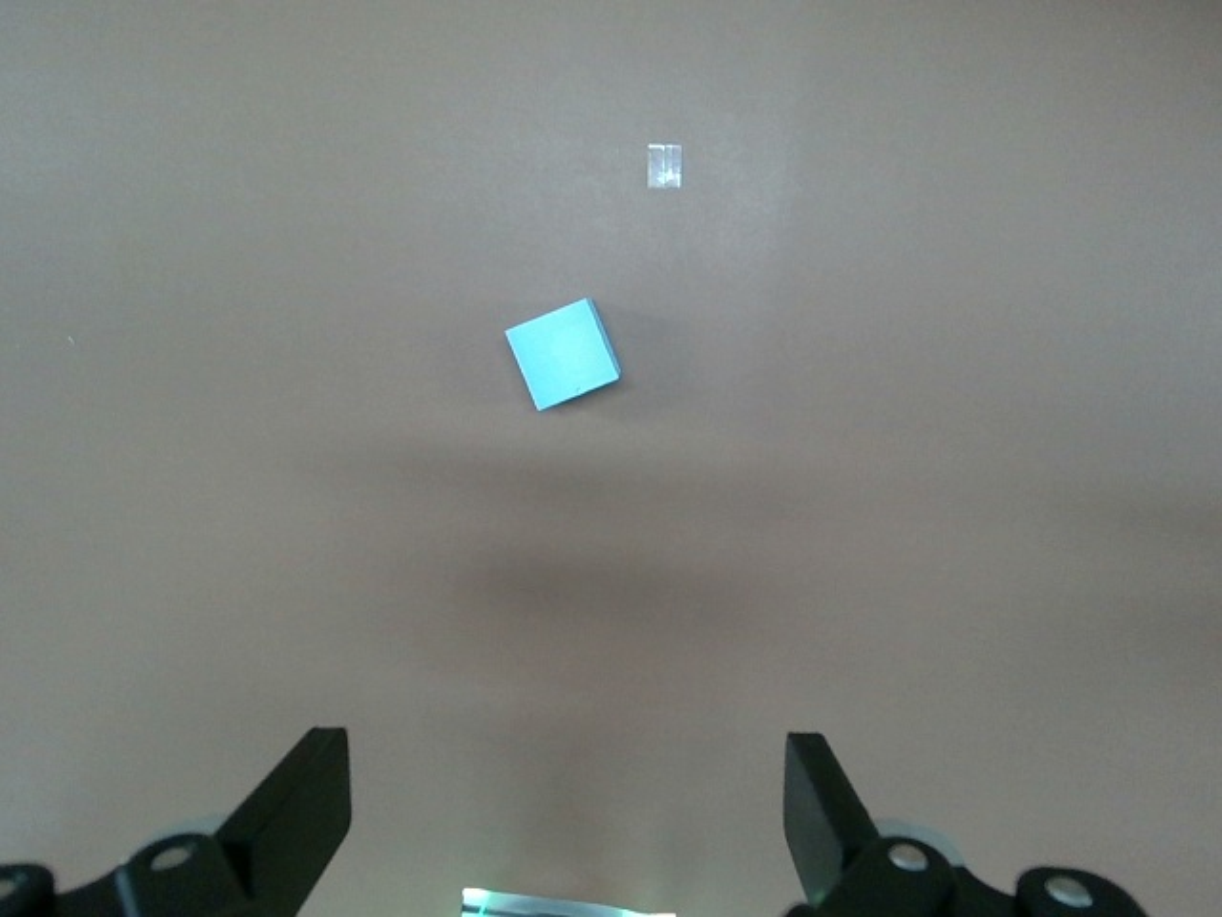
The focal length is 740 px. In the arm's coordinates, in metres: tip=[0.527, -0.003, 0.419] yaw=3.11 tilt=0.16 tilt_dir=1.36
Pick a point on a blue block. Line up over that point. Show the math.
Blue block: at (562, 348)
Spot straight below the gripper: (618, 414)
Offset right in the image ≈ -0.037 m
Offset up in the image ≈ 0.056 m
Image right, in the arm's axes = (cos(yaw), sin(yaw)) = (cos(3.11), sin(3.11)) = (-1.000, 0.032)
Image up, in the arm's axes = (-sin(yaw), cos(yaw)) = (-0.032, -1.000)
Move = offset right × image right + offset up × image up = -0.037 × (-1.000, 0.032) + 0.056 × (-0.032, -1.000) = (0.035, -0.057) m
Goal = tip + move = (0.527, -0.003) + (0.035, -0.057) = (0.562, -0.060) m
Length of the move = √(0.035² + (-0.057)²) = 0.067 m
Lined up to begin with (within 0.02 m)? 0.067 ≥ 0.02, so no
